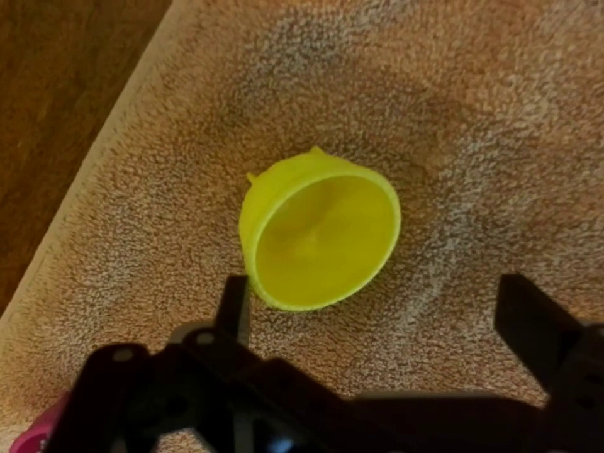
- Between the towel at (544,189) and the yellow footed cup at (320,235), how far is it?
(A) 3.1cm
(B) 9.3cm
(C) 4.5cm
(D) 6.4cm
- B
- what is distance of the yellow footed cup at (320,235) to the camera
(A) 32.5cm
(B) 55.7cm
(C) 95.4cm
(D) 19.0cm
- D
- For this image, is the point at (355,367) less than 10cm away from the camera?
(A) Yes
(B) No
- B
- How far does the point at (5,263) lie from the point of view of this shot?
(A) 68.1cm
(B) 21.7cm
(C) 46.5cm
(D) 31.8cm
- B
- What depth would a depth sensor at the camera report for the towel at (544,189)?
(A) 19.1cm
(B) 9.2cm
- A
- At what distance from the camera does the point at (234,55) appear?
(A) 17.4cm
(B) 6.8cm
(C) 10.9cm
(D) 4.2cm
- A
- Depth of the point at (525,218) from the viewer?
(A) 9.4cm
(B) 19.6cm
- B
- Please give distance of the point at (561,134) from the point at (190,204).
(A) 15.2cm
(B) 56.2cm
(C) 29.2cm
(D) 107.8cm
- A
